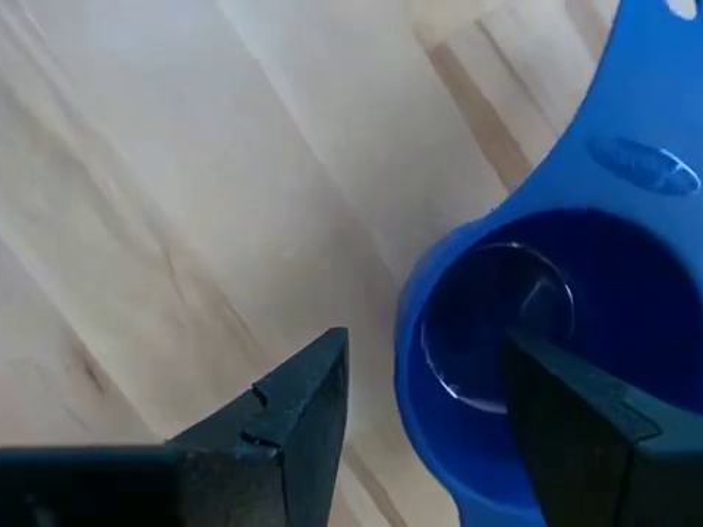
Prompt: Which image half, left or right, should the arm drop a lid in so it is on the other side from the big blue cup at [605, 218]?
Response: left

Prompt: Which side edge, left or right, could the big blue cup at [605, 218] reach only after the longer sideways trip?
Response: left

